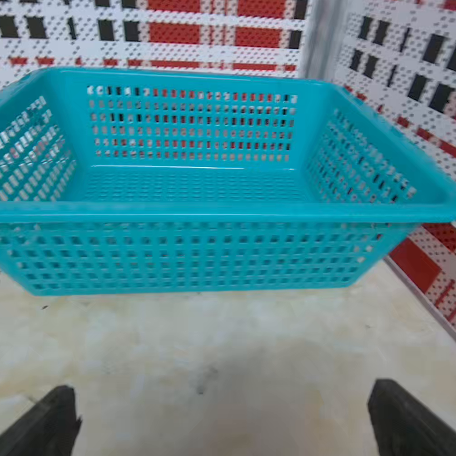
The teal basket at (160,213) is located 10.8 cm from the end effector's fingertips.
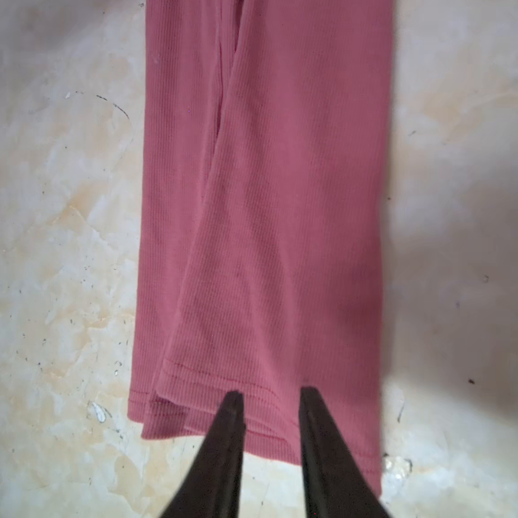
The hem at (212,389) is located 7.7 cm from the end effector's fingertips.
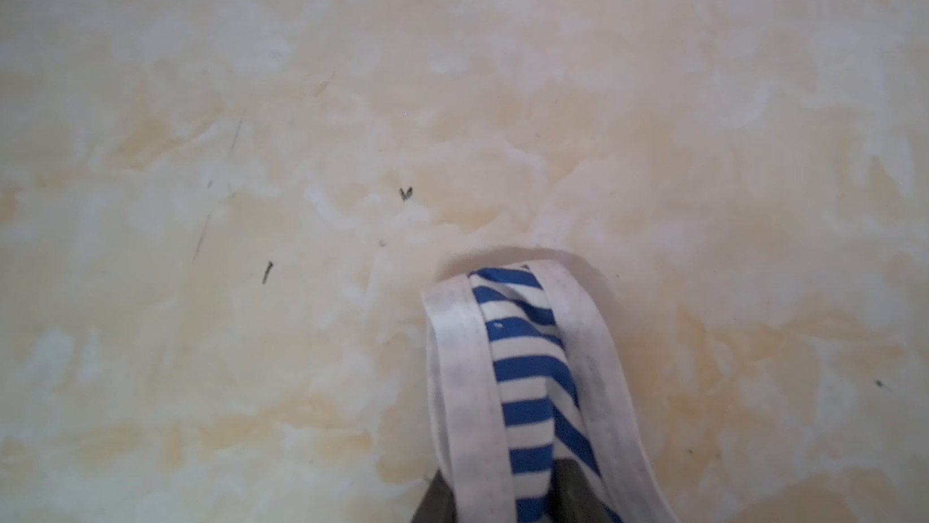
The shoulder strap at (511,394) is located 2.9 cm from the end effector's fingertips.
